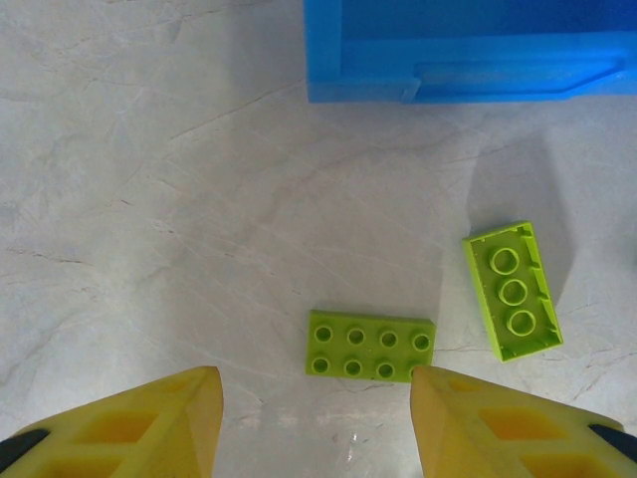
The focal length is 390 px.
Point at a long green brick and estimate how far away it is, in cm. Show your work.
Position in the image: (503, 256)
Edge pixels: (496, 230), (530, 353)
Size in pixels = √((530 - 496)² + (353 - 230)²) = 128 px
Physical size ≈ 6.3 cm
Depth = focal length × physical size / size in pixels = 390 × 6.3 / 128 = 19.2 cm
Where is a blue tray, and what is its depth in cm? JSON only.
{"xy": [374, 50], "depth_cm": 13.9}
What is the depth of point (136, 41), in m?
0.19
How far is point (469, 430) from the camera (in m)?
0.06
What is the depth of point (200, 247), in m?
0.20
